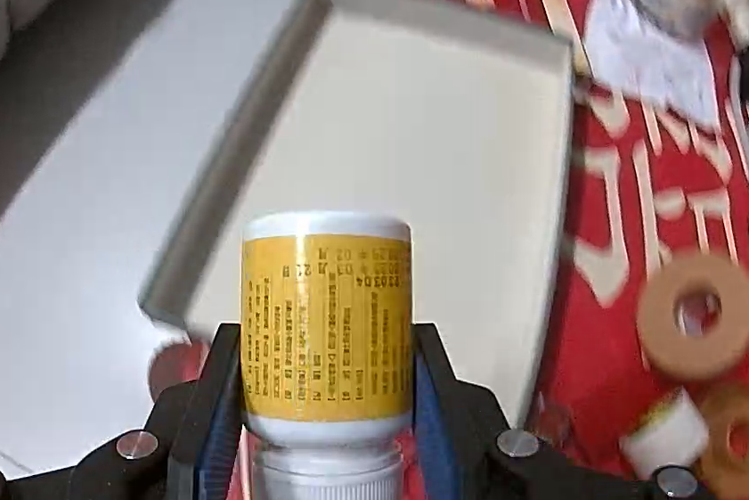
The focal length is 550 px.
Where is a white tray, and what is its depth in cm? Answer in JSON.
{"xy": [428, 167], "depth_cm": 35.6}
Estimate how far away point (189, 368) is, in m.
0.294
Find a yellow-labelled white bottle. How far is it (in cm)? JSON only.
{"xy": [326, 318], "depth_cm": 9.4}
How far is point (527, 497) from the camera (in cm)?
6.5
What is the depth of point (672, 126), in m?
0.414
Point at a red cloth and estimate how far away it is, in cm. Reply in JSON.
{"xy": [598, 353], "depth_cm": 30.3}
